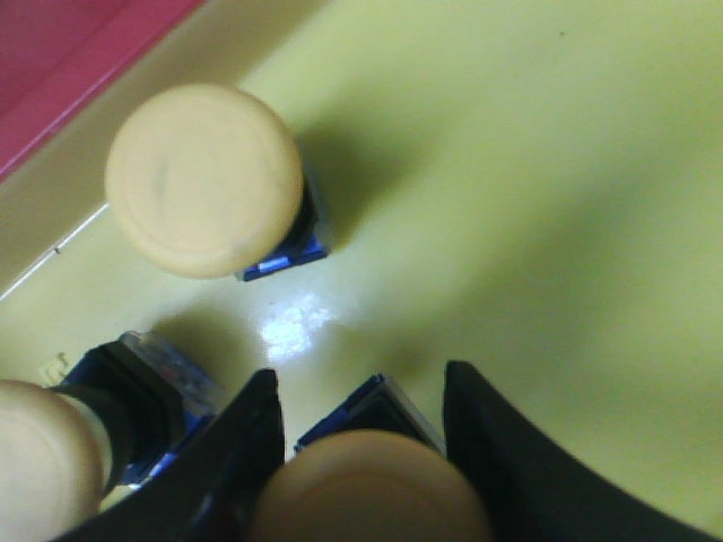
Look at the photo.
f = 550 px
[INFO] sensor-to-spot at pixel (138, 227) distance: 108 mm
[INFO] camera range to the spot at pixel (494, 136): 181 mm
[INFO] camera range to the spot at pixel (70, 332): 191 mm
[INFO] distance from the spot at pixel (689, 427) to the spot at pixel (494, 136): 109 mm
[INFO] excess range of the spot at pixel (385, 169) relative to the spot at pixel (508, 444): 101 mm
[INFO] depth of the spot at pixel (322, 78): 186 mm
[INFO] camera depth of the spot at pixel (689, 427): 172 mm
